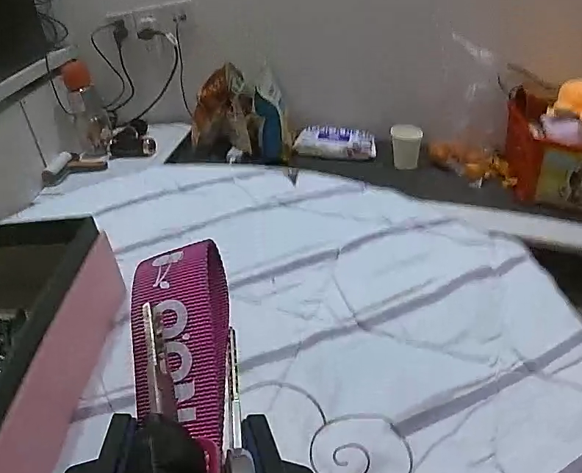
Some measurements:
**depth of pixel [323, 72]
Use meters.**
1.056

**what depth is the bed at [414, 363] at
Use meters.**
0.215

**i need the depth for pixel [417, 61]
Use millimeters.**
985

